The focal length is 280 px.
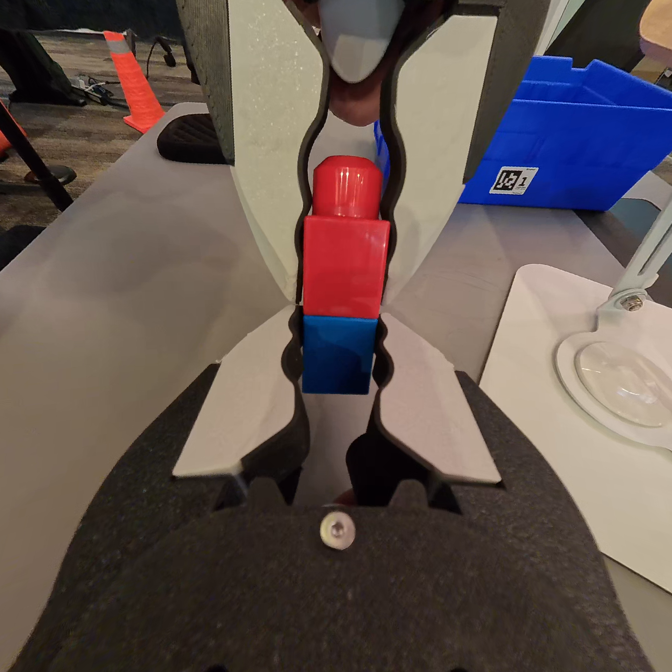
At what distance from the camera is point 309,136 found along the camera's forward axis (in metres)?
0.09

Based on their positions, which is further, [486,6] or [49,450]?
[49,450]

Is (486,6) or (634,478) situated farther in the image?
(634,478)

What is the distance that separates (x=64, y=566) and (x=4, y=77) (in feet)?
14.96

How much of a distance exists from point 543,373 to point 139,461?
9.36 inches

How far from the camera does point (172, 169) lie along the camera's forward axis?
0.36m

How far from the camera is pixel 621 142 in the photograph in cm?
27.7

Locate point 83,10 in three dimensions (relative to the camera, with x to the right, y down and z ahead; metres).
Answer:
(-0.152, -0.197, 0.170)

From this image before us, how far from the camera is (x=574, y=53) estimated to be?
90.3 centimetres

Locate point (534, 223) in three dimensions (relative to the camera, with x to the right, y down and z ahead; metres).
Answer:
(0.228, -0.129, 0.324)

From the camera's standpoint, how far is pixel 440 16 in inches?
3.36

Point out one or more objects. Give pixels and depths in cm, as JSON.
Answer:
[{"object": "grey tabletop", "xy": [145, 291], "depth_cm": 23.5}, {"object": "blue bin", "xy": [581, 138], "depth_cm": 27.6}, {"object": "orange cone", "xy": [134, 91], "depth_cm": 198.4}]

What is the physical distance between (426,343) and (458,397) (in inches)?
1.05

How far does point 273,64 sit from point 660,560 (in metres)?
0.27

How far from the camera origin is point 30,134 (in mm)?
2008

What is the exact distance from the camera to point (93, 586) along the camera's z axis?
1.79 inches

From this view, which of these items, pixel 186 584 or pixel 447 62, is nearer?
pixel 186 584

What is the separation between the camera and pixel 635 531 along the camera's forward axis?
0.15m
